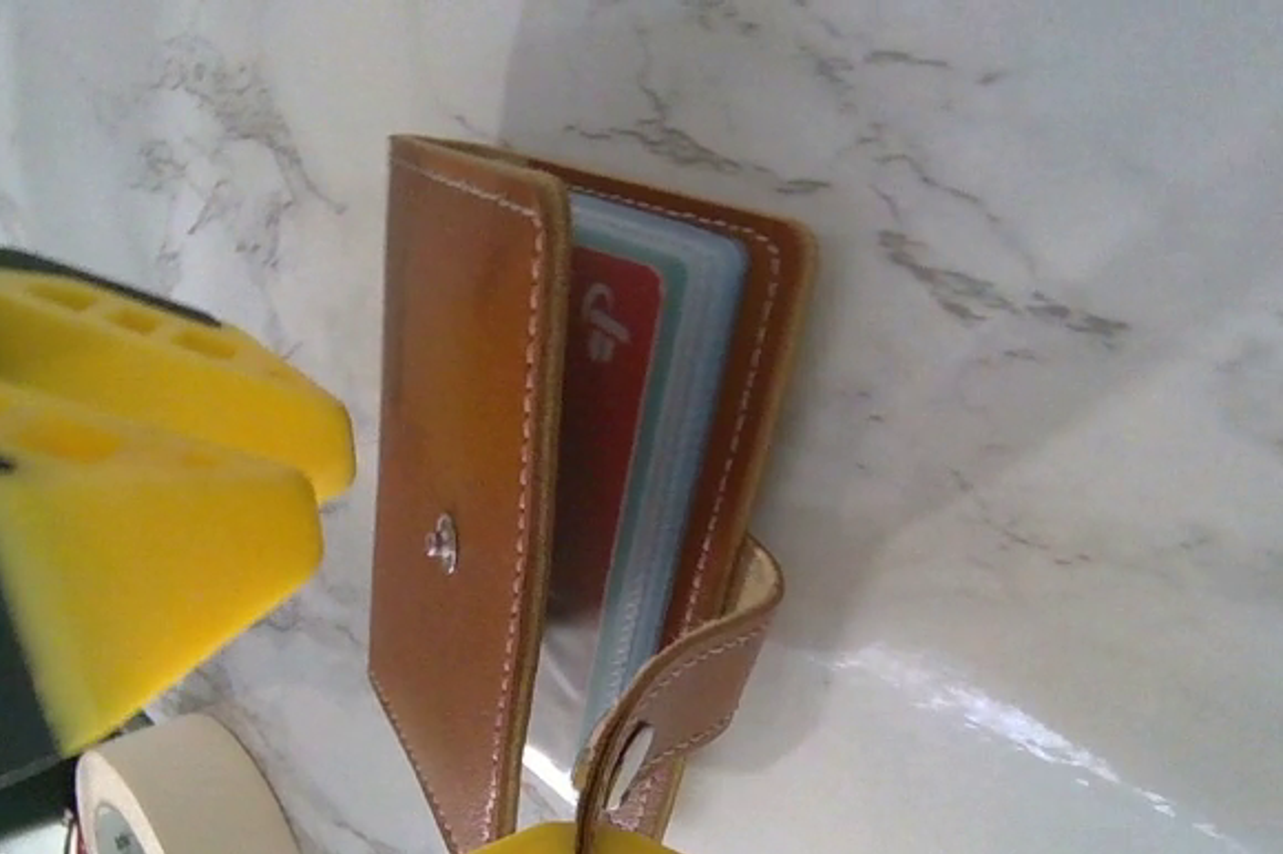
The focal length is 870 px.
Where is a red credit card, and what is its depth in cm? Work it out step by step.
Pixel: (616, 293)
Edges: (594, 610), (618, 256)
Apparent size = sqrt((618 - 594)**2 + (610 - 256)**2) = 355 px
Real size ~ 4.8 cm
Depth = focal length * real size / apparent size = 870 * 4.8 / 355 = 11.8 cm
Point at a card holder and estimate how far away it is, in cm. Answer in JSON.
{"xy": [478, 215], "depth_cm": 10.9}
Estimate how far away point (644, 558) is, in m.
0.116
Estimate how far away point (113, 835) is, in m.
0.313
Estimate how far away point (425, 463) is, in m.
0.135
